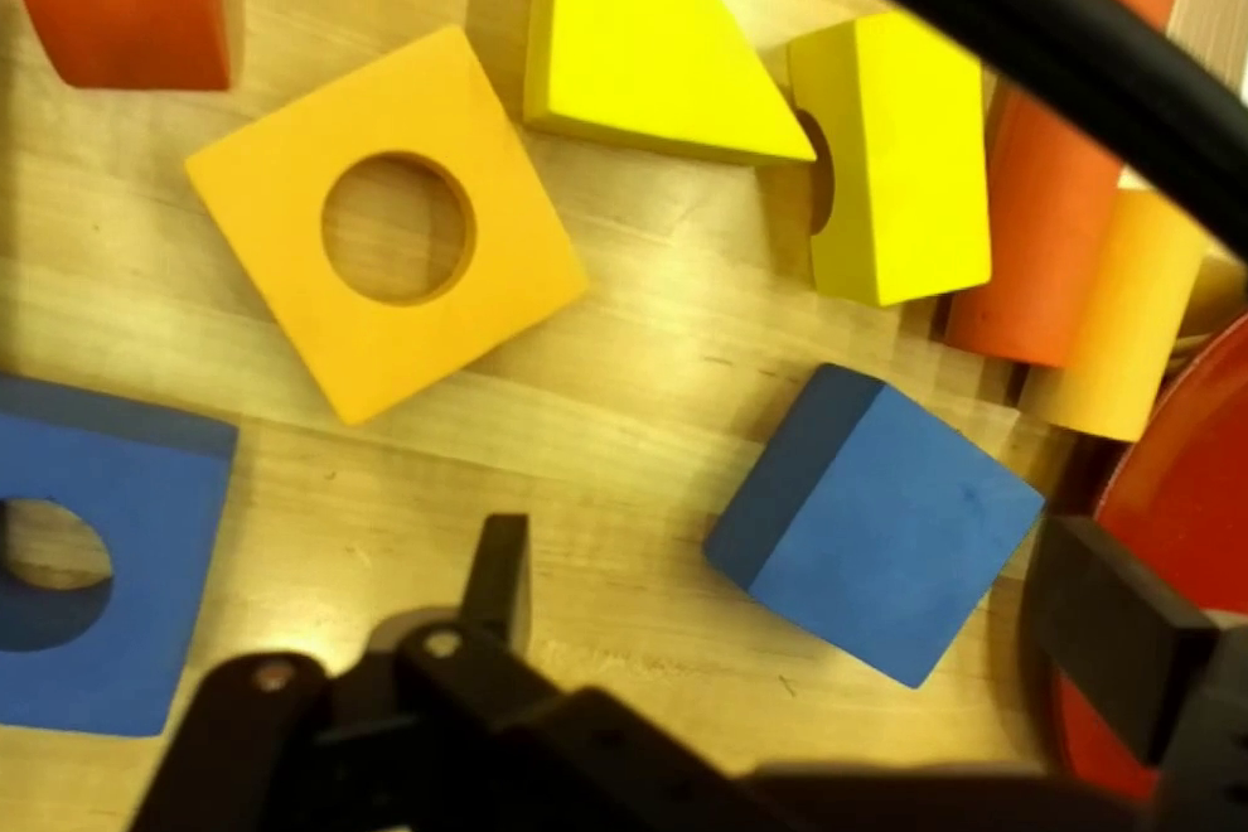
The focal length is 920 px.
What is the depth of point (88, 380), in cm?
24.3
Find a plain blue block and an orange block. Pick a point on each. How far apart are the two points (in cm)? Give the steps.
Plain blue block: at (874, 525), depth ≈ 28.1 cm
Orange block: at (415, 109), depth ≈ 22.8 cm
Gap across the image ≈ 16.7 cm
Depth gap = 28.1 - 22.8 = 5.3 cm
Total distance = sqrt(gap across the image^2 + depth gap^2) = sqrt(16.7^2 + 5.3^2) = 17.5 cm
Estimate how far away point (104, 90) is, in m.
0.228
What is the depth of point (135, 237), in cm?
23.8
